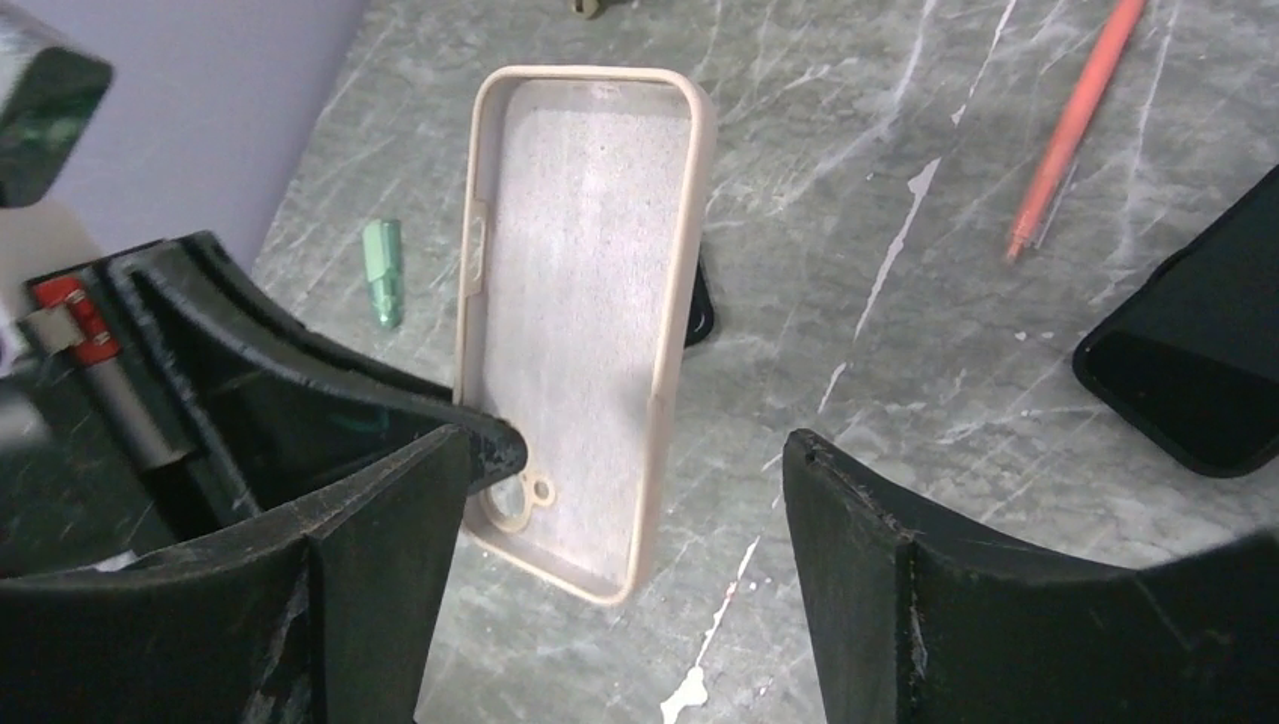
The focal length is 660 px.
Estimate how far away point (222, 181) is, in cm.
54.8
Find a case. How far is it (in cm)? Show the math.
Pixel: (593, 136)
Edges: (529, 570), (602, 69)
Size in pixels = √((602 − 529)² + (570 − 69)²) = 506 px
Real size ≈ 15.0 cm
Distance from the camera = focal length × real size ÷ size in pixels = 660 × 15.0 ÷ 506 = 19.6 cm
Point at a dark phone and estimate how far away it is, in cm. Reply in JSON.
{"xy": [1178, 358], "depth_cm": 26.4}
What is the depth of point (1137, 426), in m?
0.270
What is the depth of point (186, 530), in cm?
16.4
